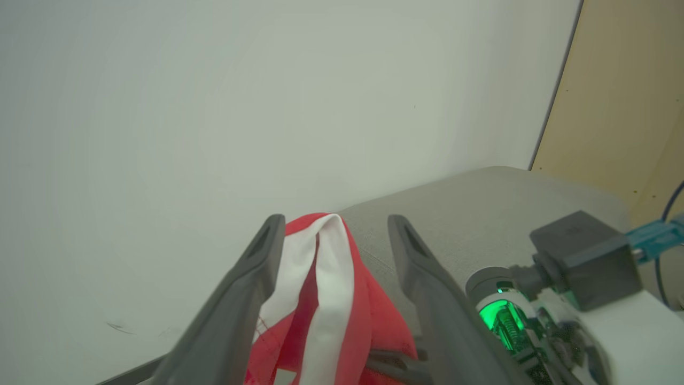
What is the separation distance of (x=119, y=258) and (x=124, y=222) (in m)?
0.070

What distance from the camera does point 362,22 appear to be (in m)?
0.565

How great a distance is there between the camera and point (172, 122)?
0.427 meters

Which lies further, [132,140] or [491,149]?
[491,149]

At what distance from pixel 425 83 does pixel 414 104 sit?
0.068 metres

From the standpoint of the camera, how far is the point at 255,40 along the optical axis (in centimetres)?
45.6

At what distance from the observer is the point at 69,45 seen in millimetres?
319

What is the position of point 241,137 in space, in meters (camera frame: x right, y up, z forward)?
(-0.195, 0.093, 0.503)

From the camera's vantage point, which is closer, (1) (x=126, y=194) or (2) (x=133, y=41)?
(2) (x=133, y=41)

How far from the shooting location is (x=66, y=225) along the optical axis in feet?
1.257

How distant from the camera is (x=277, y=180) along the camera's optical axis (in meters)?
0.584

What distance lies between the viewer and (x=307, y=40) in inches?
20.07

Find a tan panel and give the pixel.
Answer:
(625, 107)

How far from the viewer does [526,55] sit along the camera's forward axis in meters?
1.063

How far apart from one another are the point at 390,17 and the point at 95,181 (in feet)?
2.183

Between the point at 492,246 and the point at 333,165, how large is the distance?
393 millimetres

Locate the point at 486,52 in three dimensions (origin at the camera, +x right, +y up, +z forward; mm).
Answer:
(500, 460, 888)

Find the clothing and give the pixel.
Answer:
(331, 278)

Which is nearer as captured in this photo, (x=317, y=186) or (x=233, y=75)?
(x=233, y=75)
